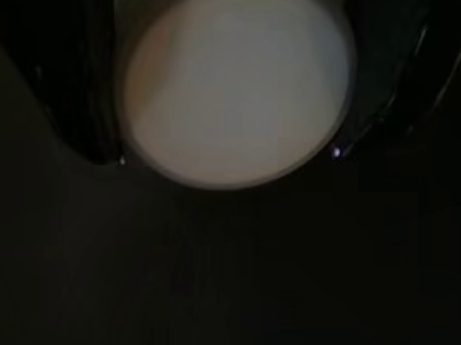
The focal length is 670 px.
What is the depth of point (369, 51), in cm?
8.9
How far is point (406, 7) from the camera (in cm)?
7.9
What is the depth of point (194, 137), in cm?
8.8
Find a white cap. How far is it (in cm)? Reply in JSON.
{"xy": [239, 76], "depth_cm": 8.3}
